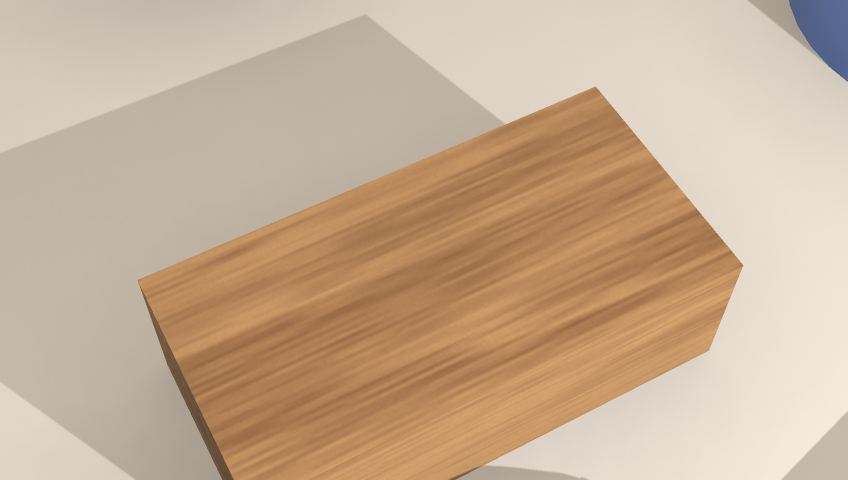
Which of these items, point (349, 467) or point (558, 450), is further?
point (558, 450)

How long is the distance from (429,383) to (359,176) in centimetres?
8.1

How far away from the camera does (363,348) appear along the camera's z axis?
221 mm

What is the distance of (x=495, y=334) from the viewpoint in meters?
0.222

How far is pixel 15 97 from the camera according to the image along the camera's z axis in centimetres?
29.9

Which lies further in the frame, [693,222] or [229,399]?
[693,222]

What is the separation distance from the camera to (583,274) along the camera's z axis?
0.230m

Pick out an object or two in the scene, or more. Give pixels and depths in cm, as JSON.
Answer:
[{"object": "block", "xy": [445, 306], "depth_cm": 22.6}]

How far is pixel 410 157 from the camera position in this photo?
28.8 cm

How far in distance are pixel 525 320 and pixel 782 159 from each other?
9.9cm

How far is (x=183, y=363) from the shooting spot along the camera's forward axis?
0.718 feet

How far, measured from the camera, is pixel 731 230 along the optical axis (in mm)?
277

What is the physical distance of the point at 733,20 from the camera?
1.032 feet

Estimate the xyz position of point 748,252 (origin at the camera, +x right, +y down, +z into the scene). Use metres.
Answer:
(0.073, 0.003, 0.273)

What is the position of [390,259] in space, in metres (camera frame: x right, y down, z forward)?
(-0.006, 0.004, 0.232)

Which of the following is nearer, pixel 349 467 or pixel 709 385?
pixel 349 467

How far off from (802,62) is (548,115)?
0.296 feet

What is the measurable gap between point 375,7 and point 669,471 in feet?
0.474
